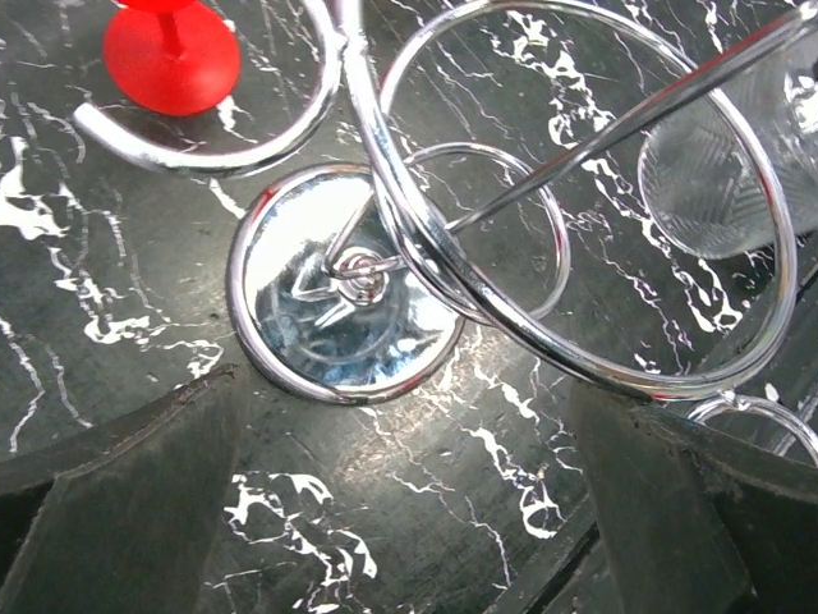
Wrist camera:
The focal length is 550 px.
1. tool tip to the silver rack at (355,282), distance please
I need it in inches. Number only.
7.7
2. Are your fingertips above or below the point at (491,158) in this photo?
below
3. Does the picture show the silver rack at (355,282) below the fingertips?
no
